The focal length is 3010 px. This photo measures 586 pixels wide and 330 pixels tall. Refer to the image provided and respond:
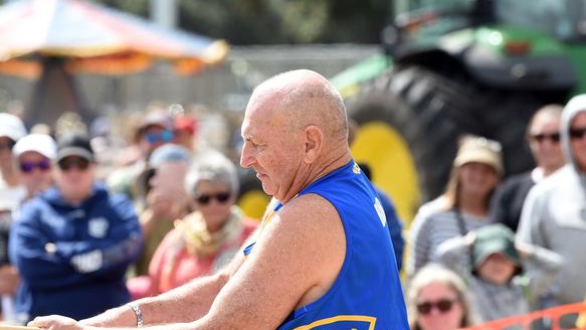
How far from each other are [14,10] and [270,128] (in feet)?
89.6

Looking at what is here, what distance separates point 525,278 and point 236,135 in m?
27.0

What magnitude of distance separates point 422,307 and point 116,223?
146 cm

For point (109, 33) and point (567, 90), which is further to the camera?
point (109, 33)

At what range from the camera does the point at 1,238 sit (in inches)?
562

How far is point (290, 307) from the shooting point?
6410mm

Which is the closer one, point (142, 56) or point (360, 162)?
point (360, 162)

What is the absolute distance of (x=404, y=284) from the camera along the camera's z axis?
1617cm

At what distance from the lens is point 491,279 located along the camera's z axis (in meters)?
13.0

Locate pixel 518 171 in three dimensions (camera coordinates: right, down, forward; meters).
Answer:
(1.41, 0.04, 18.96)

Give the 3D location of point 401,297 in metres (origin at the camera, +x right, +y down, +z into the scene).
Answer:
(0.24, 0.30, 6.78)

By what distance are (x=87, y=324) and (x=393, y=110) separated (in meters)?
13.0

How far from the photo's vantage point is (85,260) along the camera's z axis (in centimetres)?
1250

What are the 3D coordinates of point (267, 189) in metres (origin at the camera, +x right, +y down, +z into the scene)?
(-0.06, 0.06, 6.82)

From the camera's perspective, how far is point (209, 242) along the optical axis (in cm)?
1278

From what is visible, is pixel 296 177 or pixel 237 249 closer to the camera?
pixel 296 177

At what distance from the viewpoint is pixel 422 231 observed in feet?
45.8

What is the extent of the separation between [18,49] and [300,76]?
82.8ft

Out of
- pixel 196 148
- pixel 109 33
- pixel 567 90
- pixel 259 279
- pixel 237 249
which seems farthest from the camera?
pixel 109 33

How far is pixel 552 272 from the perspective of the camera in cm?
1308

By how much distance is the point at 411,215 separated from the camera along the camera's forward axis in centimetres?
2006

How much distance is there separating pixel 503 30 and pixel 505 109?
0.77 metres

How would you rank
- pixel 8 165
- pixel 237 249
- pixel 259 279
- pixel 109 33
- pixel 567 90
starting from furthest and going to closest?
pixel 109 33 → pixel 567 90 → pixel 8 165 → pixel 237 249 → pixel 259 279
